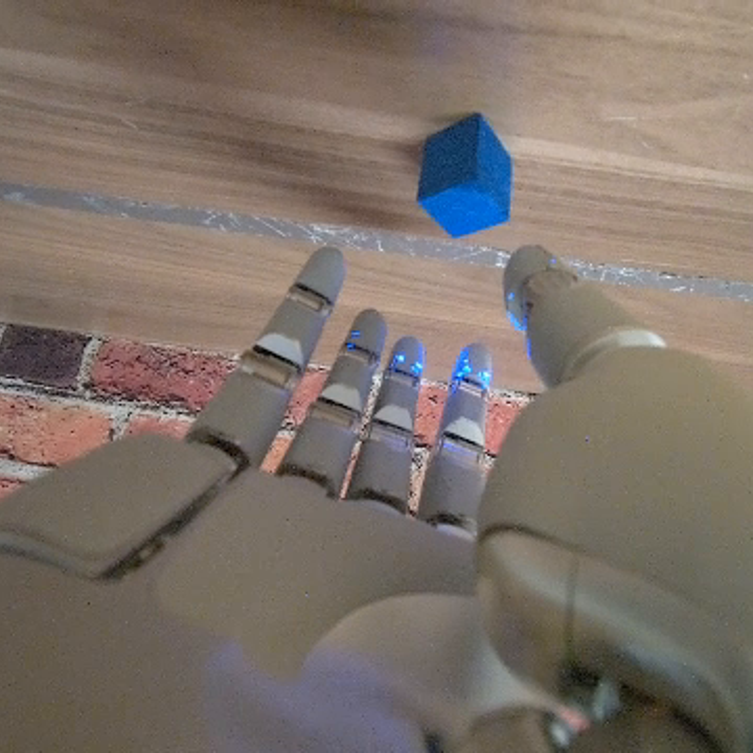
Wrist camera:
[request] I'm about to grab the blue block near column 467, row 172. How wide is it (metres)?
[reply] approx. 0.038 metres
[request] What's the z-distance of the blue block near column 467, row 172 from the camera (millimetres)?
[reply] approx. 159 millimetres
